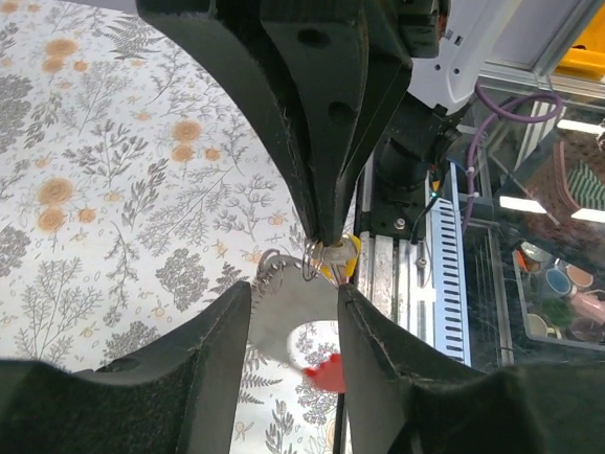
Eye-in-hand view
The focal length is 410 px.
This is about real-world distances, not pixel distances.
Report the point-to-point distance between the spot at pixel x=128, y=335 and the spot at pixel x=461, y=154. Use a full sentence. The straight-line distance between the spot at pixel x=128, y=335 and the spot at pixel x=461, y=154 is 0.503 meters.
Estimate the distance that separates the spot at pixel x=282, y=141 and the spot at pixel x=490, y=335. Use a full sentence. Measured point to point, the spot at pixel x=282, y=141 and the spot at pixel x=490, y=335 are 0.414 meters apart.
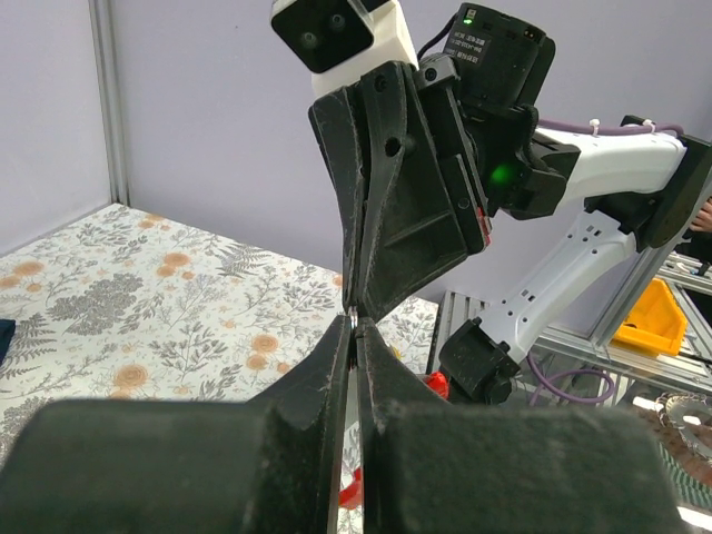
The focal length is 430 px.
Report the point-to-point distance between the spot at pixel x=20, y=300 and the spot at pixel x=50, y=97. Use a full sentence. The straight-line distance between the spot at pixel x=20, y=300 and the spot at pixel x=50, y=97 is 0.356 meters.
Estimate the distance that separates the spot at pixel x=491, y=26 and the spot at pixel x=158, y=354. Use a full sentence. Measured point to point, the spot at pixel x=491, y=26 and the spot at pixel x=158, y=354 are 0.554 meters apart.
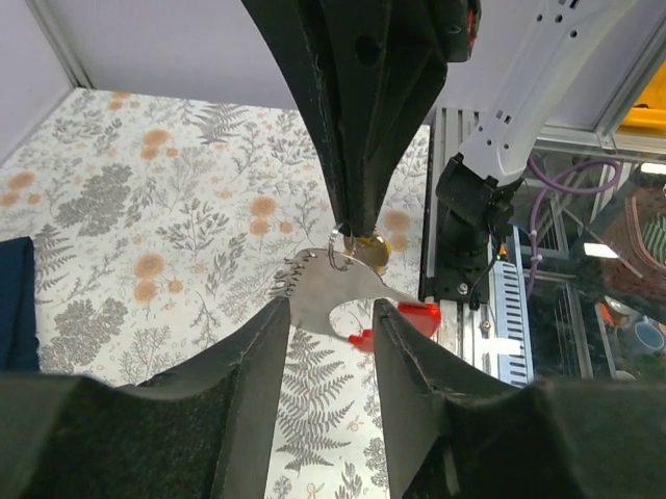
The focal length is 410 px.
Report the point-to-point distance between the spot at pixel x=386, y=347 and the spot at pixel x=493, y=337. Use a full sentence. The straight-line distance between the spot at pixel x=386, y=347 and the spot at pixel x=493, y=337 is 0.423 meters.
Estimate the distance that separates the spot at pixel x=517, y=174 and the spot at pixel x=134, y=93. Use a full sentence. Measured point to point, the spot at pixel x=517, y=174 and the spot at pixel x=134, y=93 are 0.785 meters apart.
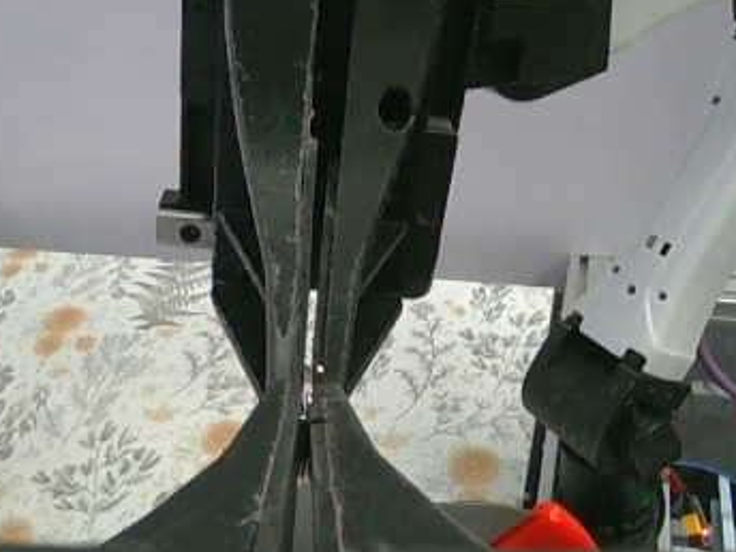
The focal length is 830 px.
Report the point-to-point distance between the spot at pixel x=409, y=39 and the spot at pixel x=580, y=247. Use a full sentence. The straight-line distance between the spot at pixel x=409, y=39 and the spot at pixel x=580, y=247 is 0.698 meters.
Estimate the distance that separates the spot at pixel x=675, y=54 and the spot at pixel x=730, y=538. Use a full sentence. Measured point to point, the spot at pixel x=675, y=54 and the spot at pixel x=730, y=538 are 0.398 meters apart.
